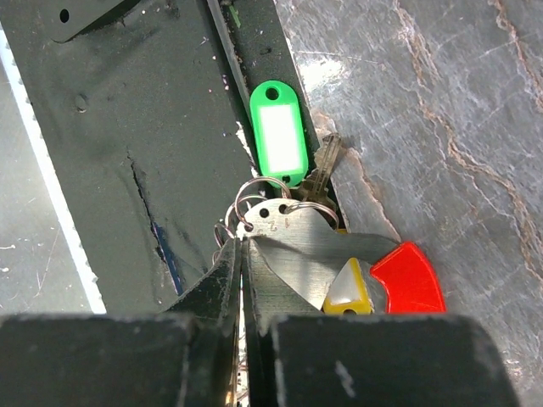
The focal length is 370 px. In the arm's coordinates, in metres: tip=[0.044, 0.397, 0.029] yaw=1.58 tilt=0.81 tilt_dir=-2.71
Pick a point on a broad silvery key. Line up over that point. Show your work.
Broad silvery key: at (304, 250)
Going straight down, the gripper lands at: (257, 237)
Error right in the picture ≈ 0.024 m
Error up in the picture ≈ 0.000 m
Picture right, in the arm's axes = (cos(yaw), sin(yaw)) = (cos(1.58), sin(1.58)) = (-0.009, 1.000)
Picture up, in the arm's axes = (-sin(yaw), cos(yaw)) = (-1.000, -0.009)
Move = error right × picture right + error up × picture up = 0.024 × (-0.009, 1.000) + 0.000 × (-1.000, -0.009) = (0.000, 0.024) m
New position = tip + move = (0.044, 0.397) + (0.000, 0.024) = (0.044, 0.421) m
Distance to move = √(0.000² + 0.024²) = 0.024 m
Lined up to begin with (within 0.02 m)? 0.024 ≥ 0.02, so no
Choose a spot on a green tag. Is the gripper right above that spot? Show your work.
Green tag: at (280, 136)
Going straight down, the gripper lands at: (257, 237)
Error right in the picture ≈ 0.010 m
Error up in the picture ≈ 0.045 m
Picture right, in the arm's axes = (cos(yaw), sin(yaw)) = (cos(1.58), sin(1.58)) = (-0.009, 1.000)
Picture up, in the arm's axes = (-sin(yaw), cos(yaw)) = (-1.000, -0.009)
Move = error right × picture right + error up × picture up = 0.010 × (-0.009, 1.000) + 0.045 × (-1.000, -0.009) = (-0.045, 0.010) m
New position = tip + move = (0.044, 0.397) + (-0.045, 0.010) = (-0.001, 0.407) m
Distance to move = √((-0.045)² + 0.010²) = 0.046 m
Lined up (within 0.02 m)? 0.046 ≥ 0.02, so no
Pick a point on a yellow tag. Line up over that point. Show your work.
Yellow tag: at (347, 293)
Going straight down, the gripper lands at: (257, 237)
Error right in the picture ≈ 0.042 m
Error up in the picture ≈ -0.016 m
Picture right, in the arm's axes = (cos(yaw), sin(yaw)) = (cos(1.58), sin(1.58)) = (-0.009, 1.000)
Picture up, in the arm's axes = (-sin(yaw), cos(yaw)) = (-1.000, -0.009)
Move = error right × picture right + error up × picture up = 0.042 × (-0.009, 1.000) + (-0.016) × (-1.000, -0.009) = (0.016, 0.042) m
New position = tip + move = (0.044, 0.397) + (0.016, 0.042) = (0.060, 0.439) m
Distance to move = √(0.016² + 0.042²) = 0.045 m
Lined up to begin with (within 0.02 m)? 0.045 ≥ 0.02, so no
